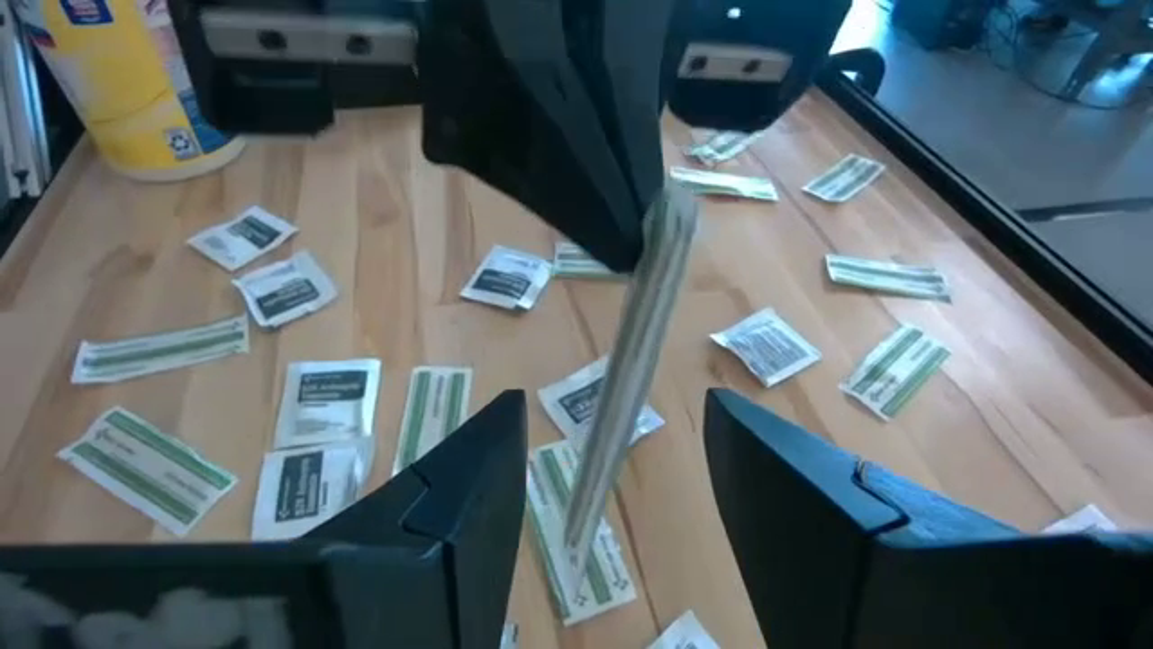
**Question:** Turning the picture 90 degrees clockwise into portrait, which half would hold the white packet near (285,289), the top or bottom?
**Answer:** Top

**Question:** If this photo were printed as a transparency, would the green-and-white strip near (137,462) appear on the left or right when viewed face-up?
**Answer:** Left

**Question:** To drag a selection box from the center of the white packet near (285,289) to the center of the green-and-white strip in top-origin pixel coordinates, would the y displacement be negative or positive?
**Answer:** Positive

